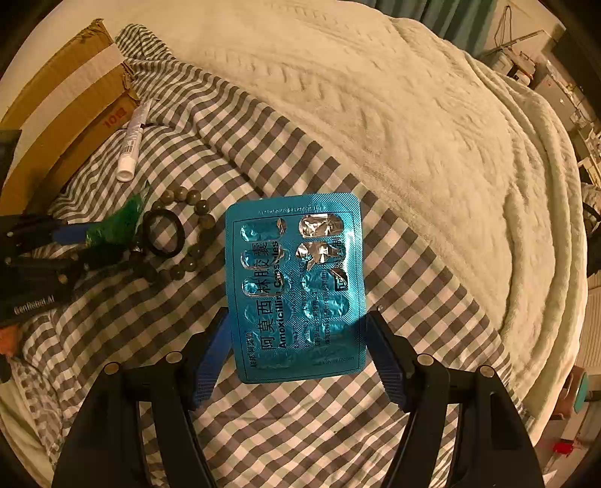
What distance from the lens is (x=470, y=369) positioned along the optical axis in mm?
135

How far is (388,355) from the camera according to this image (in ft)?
0.244

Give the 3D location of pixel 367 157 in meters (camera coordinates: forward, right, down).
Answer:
(0.156, 0.050, -0.070)

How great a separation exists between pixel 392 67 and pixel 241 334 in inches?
13.49

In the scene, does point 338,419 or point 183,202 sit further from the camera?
point 183,202

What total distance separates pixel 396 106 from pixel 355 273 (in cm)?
16.0

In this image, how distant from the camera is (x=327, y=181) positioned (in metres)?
0.160

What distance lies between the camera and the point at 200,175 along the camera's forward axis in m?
0.168

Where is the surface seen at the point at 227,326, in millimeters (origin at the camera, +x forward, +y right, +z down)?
(95, -32, 33)

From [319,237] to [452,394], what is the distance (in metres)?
0.085

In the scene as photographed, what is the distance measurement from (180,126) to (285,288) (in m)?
0.201

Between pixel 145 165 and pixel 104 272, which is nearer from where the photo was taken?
pixel 104 272

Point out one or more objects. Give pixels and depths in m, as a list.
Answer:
- checked bedsheet [301, 432]: 0.127 m
- teal foil blister pack [297, 285]: 0.099 m

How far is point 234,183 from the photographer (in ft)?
0.561

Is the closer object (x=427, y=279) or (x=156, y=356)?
(x=156, y=356)

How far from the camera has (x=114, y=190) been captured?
16.9 cm

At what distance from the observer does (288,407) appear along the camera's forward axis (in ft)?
0.433

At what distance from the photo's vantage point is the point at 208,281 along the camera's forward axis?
15.7 cm
